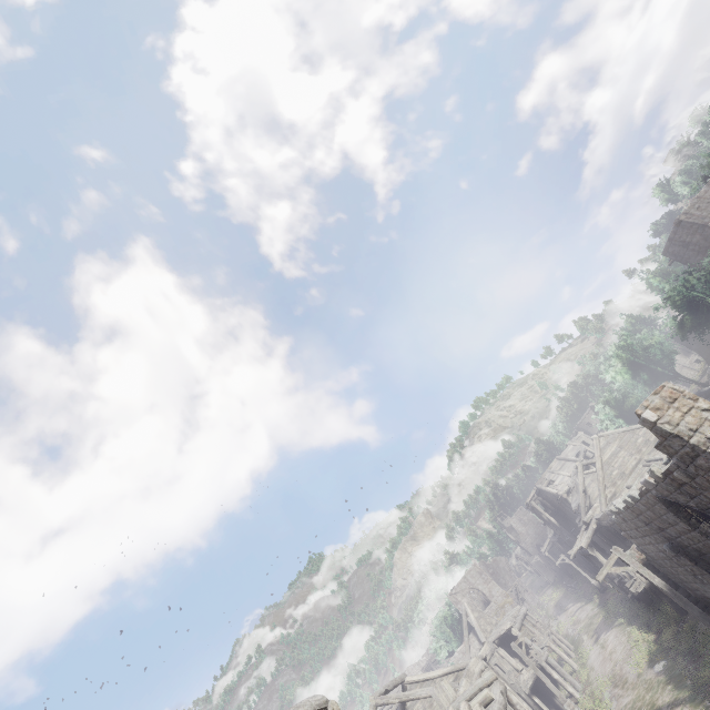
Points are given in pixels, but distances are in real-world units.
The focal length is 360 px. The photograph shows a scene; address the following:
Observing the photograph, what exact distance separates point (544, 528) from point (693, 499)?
69229 millimetres

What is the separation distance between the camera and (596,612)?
116 ft

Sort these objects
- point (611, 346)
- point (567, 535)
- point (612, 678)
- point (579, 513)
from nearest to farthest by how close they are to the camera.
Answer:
point (612, 678), point (579, 513), point (611, 346), point (567, 535)

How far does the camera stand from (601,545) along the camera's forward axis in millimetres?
33031

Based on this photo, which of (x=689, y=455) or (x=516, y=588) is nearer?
(x=689, y=455)

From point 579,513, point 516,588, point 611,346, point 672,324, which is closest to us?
point 672,324

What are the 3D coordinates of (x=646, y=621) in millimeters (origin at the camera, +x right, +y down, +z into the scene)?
(18713, 17145, 22812)

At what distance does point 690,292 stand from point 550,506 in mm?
33485

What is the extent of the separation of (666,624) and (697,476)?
654 inches

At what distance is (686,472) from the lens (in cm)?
1034

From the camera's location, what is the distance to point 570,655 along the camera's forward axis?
1294 inches

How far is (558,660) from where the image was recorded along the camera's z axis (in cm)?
3594

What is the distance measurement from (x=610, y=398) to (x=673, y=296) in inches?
548

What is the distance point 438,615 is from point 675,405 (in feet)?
193

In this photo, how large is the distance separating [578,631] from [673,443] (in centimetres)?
3865

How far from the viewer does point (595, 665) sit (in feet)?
82.6

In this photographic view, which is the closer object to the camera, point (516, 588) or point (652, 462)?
point (652, 462)

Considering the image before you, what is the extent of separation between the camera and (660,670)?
16.8m

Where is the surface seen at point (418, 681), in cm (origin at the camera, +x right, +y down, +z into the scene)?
(433, 2220, 2412)

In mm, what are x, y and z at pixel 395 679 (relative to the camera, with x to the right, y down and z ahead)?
(2709, 21709, 23750)

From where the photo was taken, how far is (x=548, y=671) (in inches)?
987

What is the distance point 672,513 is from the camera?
12617 millimetres
